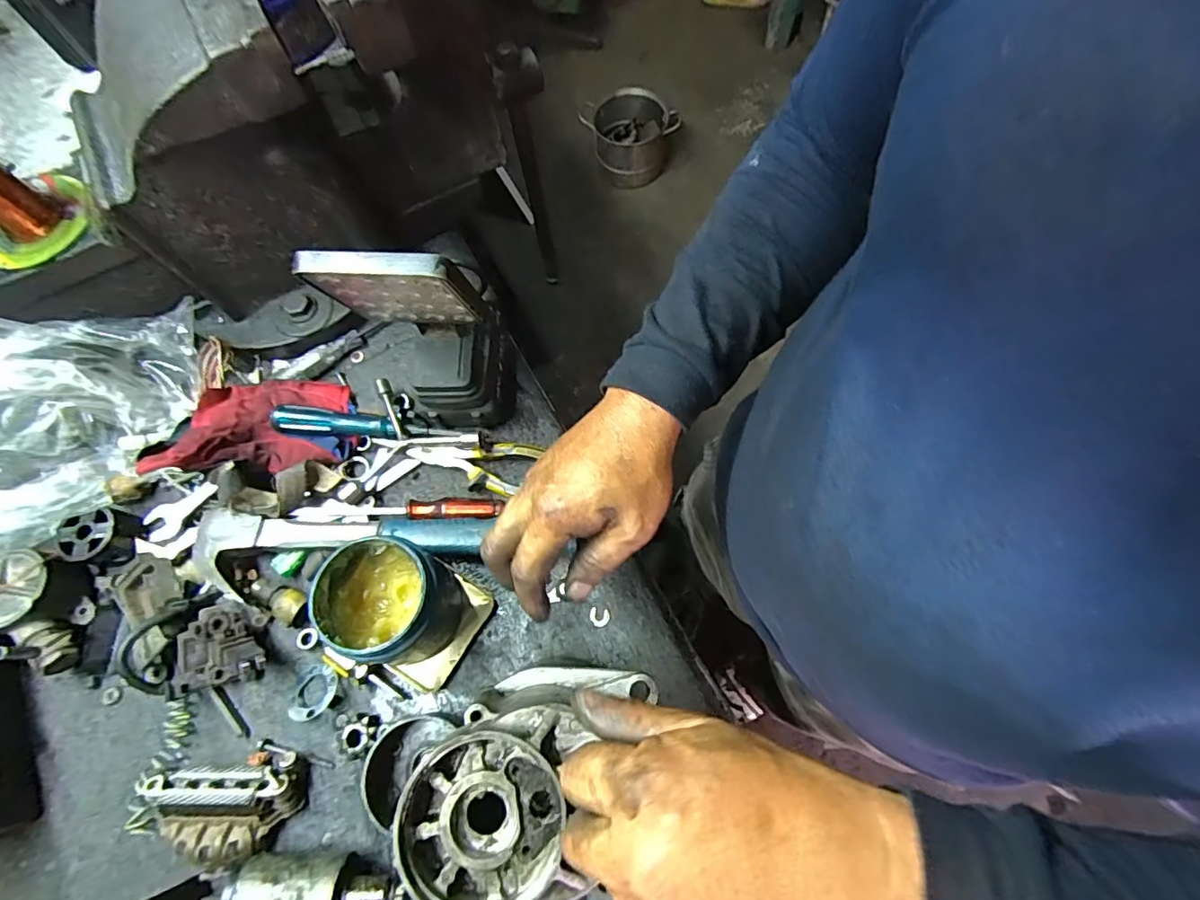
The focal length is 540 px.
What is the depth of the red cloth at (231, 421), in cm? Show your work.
Endpoints: (142, 457), (338, 460)
Real size ≈ 18.0 cm
Apparent size = sqrt((338 - 142)^2 + (460 - 457)^2) = 196 px
Distance = focal length * real size / apparent size = 540 * 18.0 / 196 = 49.6 cm
